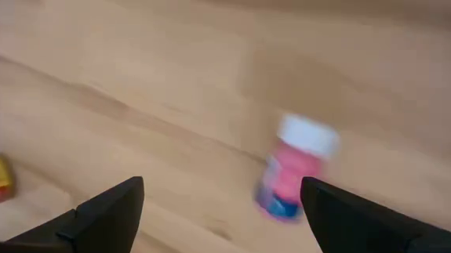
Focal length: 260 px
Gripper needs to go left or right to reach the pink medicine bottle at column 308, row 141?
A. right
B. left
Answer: A. right
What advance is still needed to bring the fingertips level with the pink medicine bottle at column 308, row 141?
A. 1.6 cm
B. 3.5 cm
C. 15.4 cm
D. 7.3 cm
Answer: D. 7.3 cm
